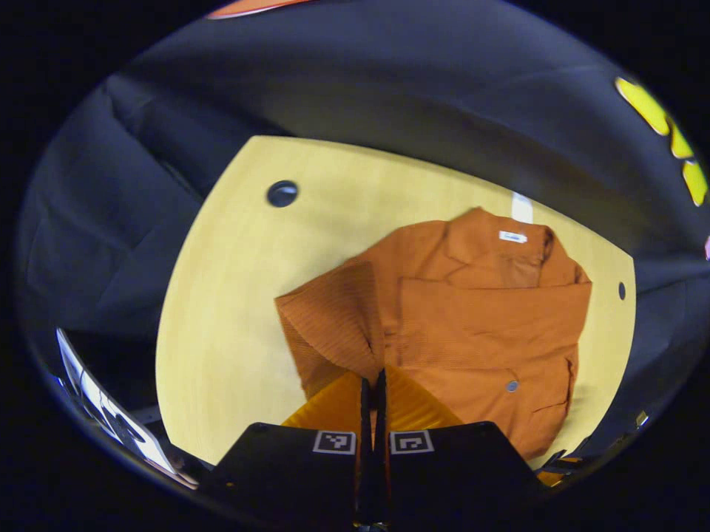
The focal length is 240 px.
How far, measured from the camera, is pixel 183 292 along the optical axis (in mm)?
307

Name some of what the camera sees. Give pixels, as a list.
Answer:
- sleeve (334, 325)

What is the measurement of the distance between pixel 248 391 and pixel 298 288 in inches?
7.38

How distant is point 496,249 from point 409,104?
27.7 centimetres

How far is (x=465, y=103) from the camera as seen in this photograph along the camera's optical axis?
183mm

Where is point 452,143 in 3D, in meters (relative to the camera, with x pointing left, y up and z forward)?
(-0.132, 0.199, 0.273)

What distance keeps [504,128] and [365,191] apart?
0.766 feet

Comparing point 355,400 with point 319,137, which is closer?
point 355,400

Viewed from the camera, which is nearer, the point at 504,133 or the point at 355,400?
the point at 355,400

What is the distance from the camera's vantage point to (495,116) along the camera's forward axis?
0.183 meters

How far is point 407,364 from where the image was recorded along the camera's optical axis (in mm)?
282

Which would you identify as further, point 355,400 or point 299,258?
point 299,258

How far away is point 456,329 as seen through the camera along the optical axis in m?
0.295

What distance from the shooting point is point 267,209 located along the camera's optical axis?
1.145 feet

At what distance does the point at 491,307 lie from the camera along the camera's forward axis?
0.302 m

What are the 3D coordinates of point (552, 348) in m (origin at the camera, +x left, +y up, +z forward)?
(-0.337, -0.162, 0.279)

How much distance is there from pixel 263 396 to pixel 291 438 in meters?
0.273

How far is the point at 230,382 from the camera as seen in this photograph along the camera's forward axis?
27.0cm
